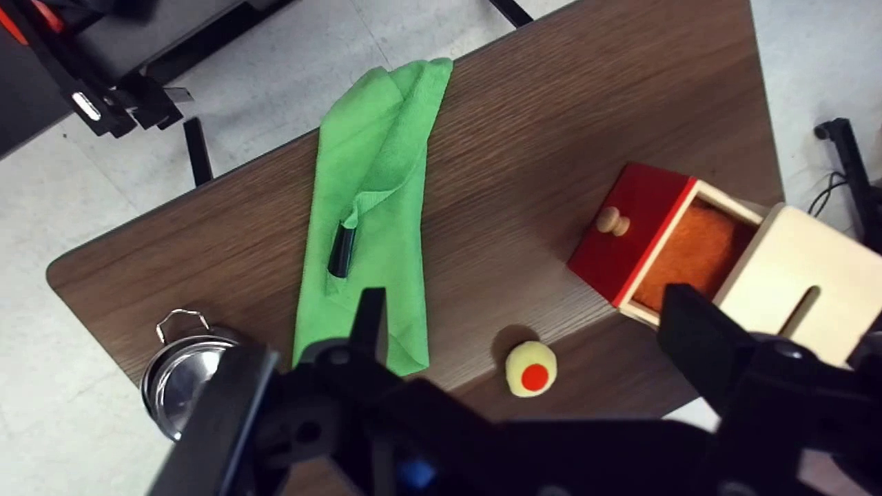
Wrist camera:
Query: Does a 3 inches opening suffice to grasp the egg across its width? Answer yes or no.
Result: Yes.
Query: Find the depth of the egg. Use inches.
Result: Depth: 19.2 inches.
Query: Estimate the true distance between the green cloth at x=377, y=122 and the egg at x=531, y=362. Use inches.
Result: Around 10.4 inches, point to point.
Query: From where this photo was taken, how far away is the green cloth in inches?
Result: Looks like 15.9 inches.
